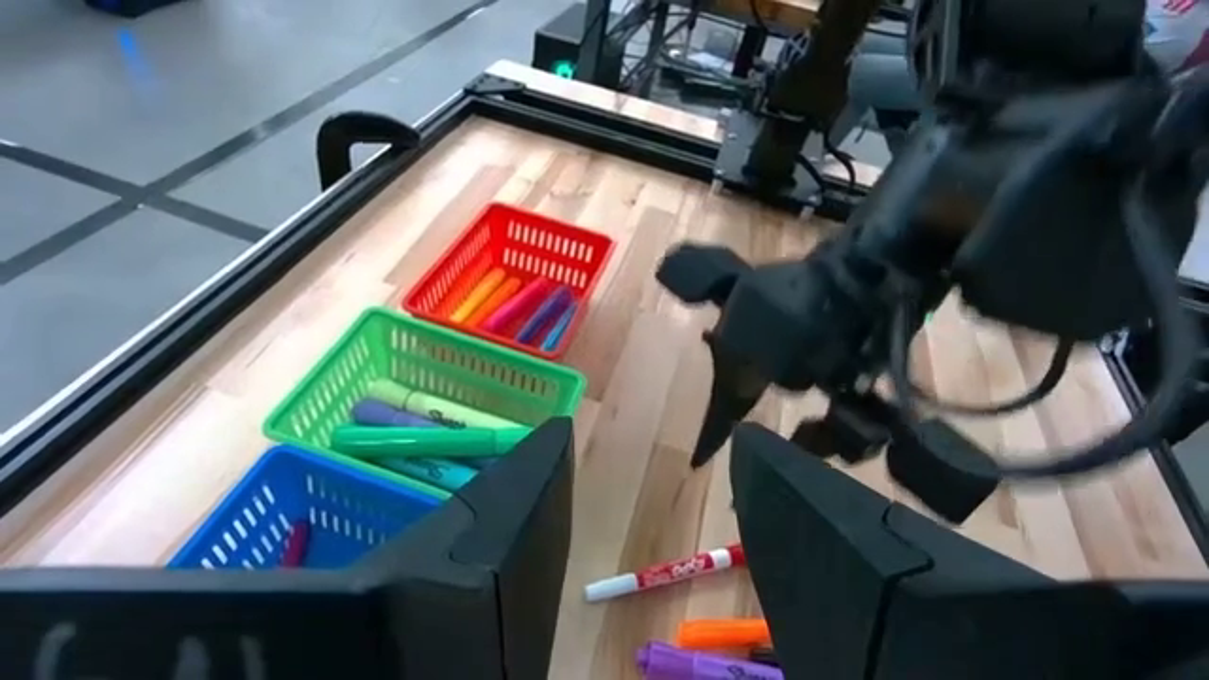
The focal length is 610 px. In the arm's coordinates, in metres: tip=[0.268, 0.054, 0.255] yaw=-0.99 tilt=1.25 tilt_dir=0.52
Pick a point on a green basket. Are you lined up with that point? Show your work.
Green basket: pixel (435, 359)
Spot straight below the gripper: below the image
Error right in the image ≈ -0.095 m
Error up in the image ≈ 0.238 m
Image right, in the arm's axes = (cos(yaw), sin(yaw)) = (cos(-0.99), sin(-0.99)) = (0.549, -0.836)
Image up, in the arm's axes = (-sin(yaw), cos(yaw)) = (0.836, 0.549)
Move = error right · image right + error up · image up = -0.095 · (0.549, -0.836) + 0.238 · (0.836, 0.549) = (0.147, 0.210) m
New position = tip + move = (0.268, 0.054) + (0.147, 0.210) = (0.415, 0.264) m
Distance to move = √(0.147² + 0.210²) = 0.256 m
Lined up (within 0.02 m)? 0.256 ≥ 0.02, so no
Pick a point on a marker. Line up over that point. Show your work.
Marker: pixel (724, 558)
Spot straight below the gripper: below the image
Error right in the image ≈ 0.098 m
Error up in the image ≈ 0.135 m
Image right, in the arm's axes = (cos(yaw), sin(yaw)) = (cos(-0.99), sin(-0.99)) = (0.549, -0.836)
Image up, in the arm's axes = (-sin(yaw), cos(yaw)) = (0.836, 0.549)
Move = error right · image right + error up · image up = 0.098 · (0.549, -0.836) + 0.135 · (0.836, 0.549) = (0.167, -0.008) m
New position = tip + move = (0.268, 0.054) + (0.167, -0.008) = (0.435, 0.046) m
Distance to move = √(0.167² + (-0.008)²) = 0.167 m
Lined up before moving (within 0.02 m)? 0.167 ≥ 0.02, so no
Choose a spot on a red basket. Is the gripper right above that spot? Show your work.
Red basket: pixel (518, 242)
Spot straight below the gripper: below the image
Error right in the image ≈ -0.058 m
Error up in the image ≈ 0.387 m
Image right, in the arm's axes = (cos(yaw), sin(yaw)) = (cos(-0.99), sin(-0.99)) = (0.549, -0.836)
Image up, in the arm's axes = (-sin(yaw), cos(yaw)) = (0.836, 0.549)
Move = error right · image right + error up · image up = -0.058 · (0.549, -0.836) + 0.387 · (0.836, 0.549) = (0.292, 0.261) m
New position = tip + move = (0.268, 0.054) + (0.292, 0.261) = (0.560, 0.315) m
Distance to move = √(0.292² + 0.261²) = 0.392 m
Lined up (within 0.02 m)? 0.392 ≥ 0.02, so no
